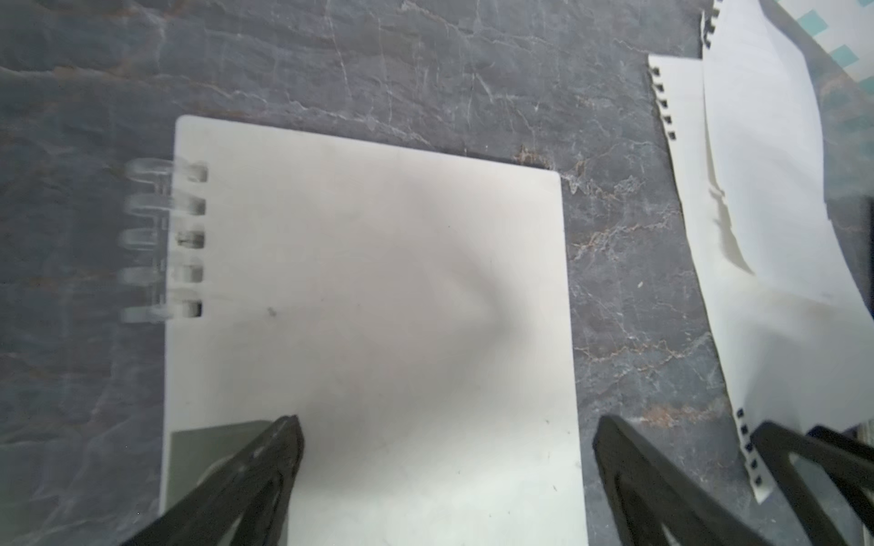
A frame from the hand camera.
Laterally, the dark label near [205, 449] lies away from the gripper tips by 7.2 cm to the left.
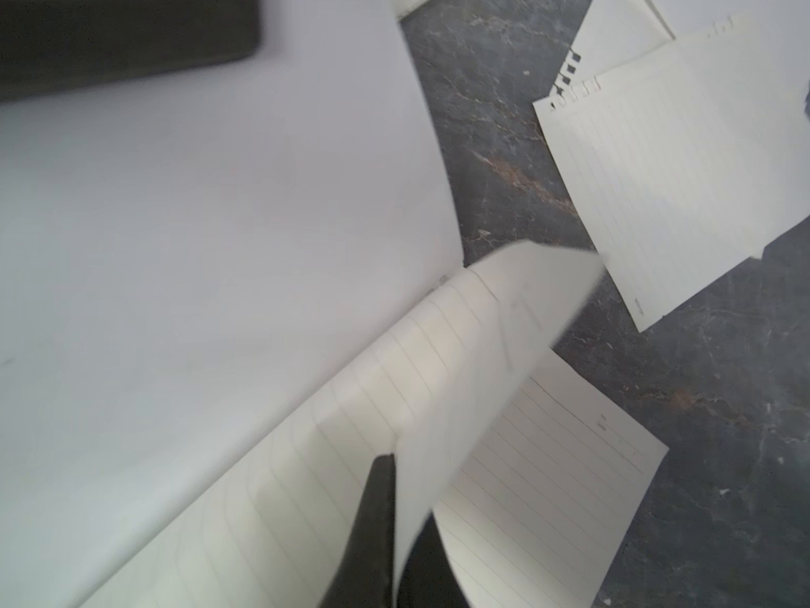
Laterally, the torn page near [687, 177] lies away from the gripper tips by 14.2 cm to the right.
